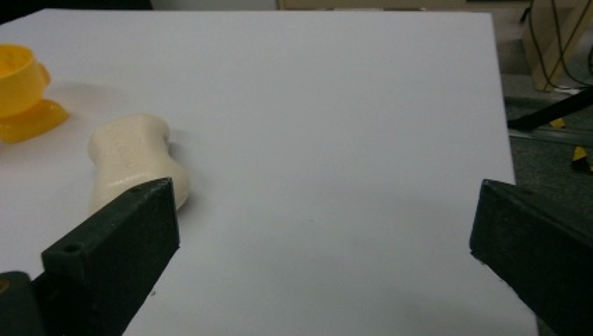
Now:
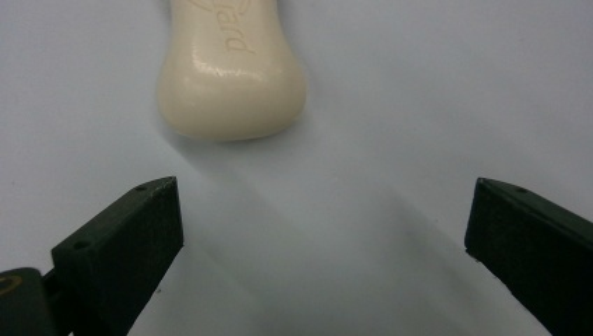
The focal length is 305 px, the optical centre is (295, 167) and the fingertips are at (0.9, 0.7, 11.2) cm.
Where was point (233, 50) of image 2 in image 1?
[130, 167]
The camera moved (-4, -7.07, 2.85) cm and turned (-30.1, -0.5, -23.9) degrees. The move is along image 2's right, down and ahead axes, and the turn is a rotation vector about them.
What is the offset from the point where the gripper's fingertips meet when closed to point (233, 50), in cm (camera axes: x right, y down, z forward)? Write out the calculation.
In image 1: (130, 167)
Lens distortion: small
With the camera's turn undone = (130, 167) rotated by (30.1, 0.5, 23.9) degrees = (152, -93)
Disparity in y = -93 − 50 = -143 px
Pixels from centre = -93 − 167 = -260 px
Depth = (focal length × move down − pixels from centre × move ahead) / disparity = (305 × (-7.07) − (-260) × 2.85) / (-143) = (-2156.35 − (-741)) / (-143) = -1415.35 / (-143) = 9.9 cm
Right of the camera = (x − centre x) × depth / focal length = (233 − 295) × 9.9 / 305 = -2.0 cm
Down from the camera = (y − centre y) × depth / focal length = (50 − 167) × 9.9 / 305 = -3.8 cm
Offset = (right, down, depth) − fingertips = (-2.0, -3.8, 9.9) − (0.9, 0.7, 11.2) = (-2.9, -4.5, -1.3) cm
If I closed now, would that point be between the fingertips? no
